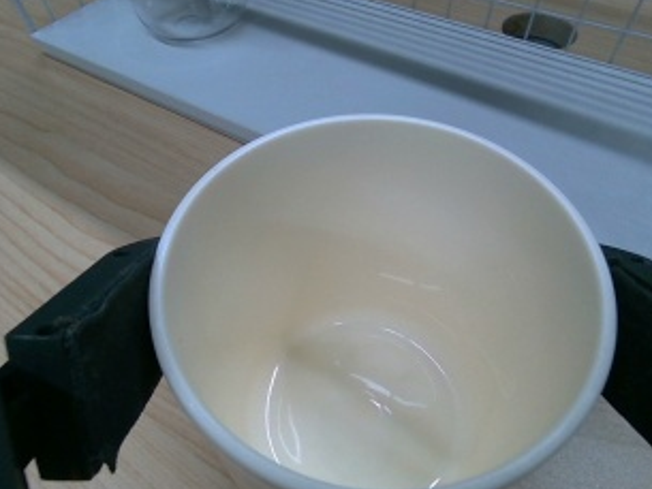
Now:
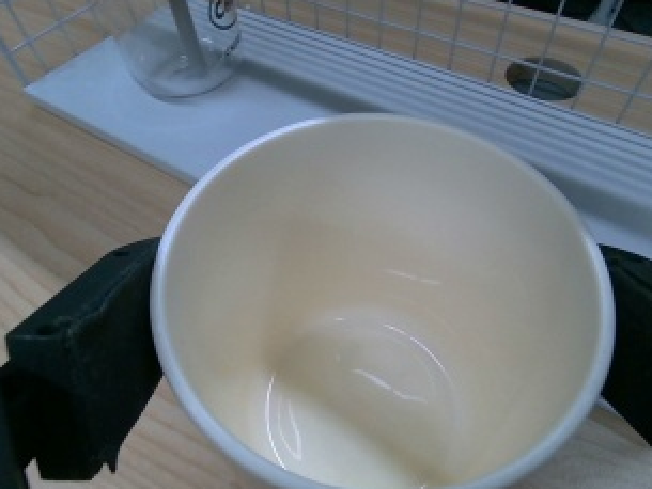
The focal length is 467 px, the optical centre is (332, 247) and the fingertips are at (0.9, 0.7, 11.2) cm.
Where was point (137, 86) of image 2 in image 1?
[144, 29]
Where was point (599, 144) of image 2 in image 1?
[593, 81]
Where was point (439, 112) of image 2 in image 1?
[439, 52]
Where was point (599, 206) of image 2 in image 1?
[592, 132]
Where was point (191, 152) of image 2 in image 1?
[196, 90]
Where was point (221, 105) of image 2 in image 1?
[226, 49]
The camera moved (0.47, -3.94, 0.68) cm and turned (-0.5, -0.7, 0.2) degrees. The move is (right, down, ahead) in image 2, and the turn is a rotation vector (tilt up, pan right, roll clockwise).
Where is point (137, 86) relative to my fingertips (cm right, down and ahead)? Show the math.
In image 1: (144, 29)
Lens distortion: small
With the camera's turn undone = (144, 29) rotated by (0.5, 0.7, -0.2) degrees = (149, 26)
Shift in y = 26 - 86 = -60 px
Pixels from centre = 26 - 247 = -221 px
Depth = (focal length * move down - pixels from centre * move ahead) / shift = (467 * (-3.94) - (-221) * 0.68) / (-60) = (-1839.98 - (-150.28)) / (-60) = -1689.7 / (-60) = 28.2 cm
Right of the camera = (x - centre x) * depth / focal length = (137 - 332) * 28.2 / 467 = -11.8 cm
Down from the camera = (y - centre y) * depth / focal length = (86 - 247) * 28.2 / 467 = -9.7 cm
Offset = (right, down, depth) - fingertips = (-11.8, -9.7, 28.2) - (0.9, 0.7, 11.2) = (-12.7, -10.4, 17.0) cm
Between the fingers? no
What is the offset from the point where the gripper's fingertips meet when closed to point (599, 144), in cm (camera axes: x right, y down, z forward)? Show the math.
In image 1: (593, 81)
Lens distortion: small
With the camera's turn undone = (593, 81) rotated by (0.5, 0.7, -0.2) degrees = (601, 74)
Shift in y = 74 - 144 = -70 px
Pixels from centre = 74 - 247 = -173 px
Depth = (focal length * move down - pixels from centre * move ahead) / shift = (467 * (-3.94) - (-173) * 0.68) / (-70) = (-1839.98 - (-117.64)) / (-70) = -1722.34 / (-70) = 24.6 cm
Right of the camera ≈ 14.2 cm
Down from the camera ≈ -5.5 cm
Offset = (right, down, depth) - fingertips = (14.2, -5.5, 24.6) - (0.9, 0.7, 11.2) = (13.3, -6.2, 13.4) cm
Between the fingers? no
